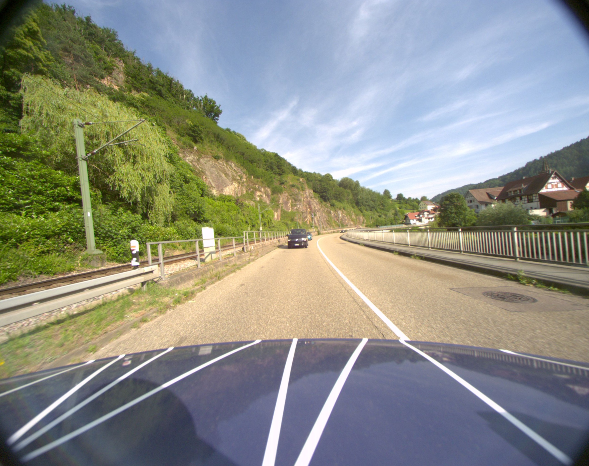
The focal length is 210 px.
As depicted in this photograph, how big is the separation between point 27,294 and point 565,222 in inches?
3107

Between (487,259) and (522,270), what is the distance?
2.87 metres

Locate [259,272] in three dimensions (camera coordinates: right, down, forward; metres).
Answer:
(-1.56, 1.60, 8.93)

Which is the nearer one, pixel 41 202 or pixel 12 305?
pixel 12 305

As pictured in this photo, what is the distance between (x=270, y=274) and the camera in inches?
335

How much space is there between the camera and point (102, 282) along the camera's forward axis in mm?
6816

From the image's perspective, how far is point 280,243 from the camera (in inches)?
1091

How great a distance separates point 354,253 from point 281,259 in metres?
5.30

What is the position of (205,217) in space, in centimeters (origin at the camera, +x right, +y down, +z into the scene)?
(-1260, -253, 2883)

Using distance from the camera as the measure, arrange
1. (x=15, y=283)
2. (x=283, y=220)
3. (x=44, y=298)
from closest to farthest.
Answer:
(x=44, y=298) < (x=15, y=283) < (x=283, y=220)

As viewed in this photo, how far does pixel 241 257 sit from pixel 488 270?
10684mm

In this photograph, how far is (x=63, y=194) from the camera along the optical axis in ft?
37.7

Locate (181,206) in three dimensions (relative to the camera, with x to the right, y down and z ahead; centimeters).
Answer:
(-1278, -321, 2319)

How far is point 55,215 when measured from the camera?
36.1 ft

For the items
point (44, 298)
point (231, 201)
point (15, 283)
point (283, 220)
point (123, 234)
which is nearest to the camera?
point (44, 298)

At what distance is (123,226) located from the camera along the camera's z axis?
42.4 ft

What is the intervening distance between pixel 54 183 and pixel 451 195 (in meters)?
87.1

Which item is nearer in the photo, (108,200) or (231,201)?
(108,200)

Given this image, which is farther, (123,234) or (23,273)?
(123,234)

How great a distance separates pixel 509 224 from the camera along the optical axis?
36.6 meters

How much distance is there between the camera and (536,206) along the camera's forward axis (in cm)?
6216

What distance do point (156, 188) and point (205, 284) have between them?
16.9 metres

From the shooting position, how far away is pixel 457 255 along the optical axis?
31.3 feet
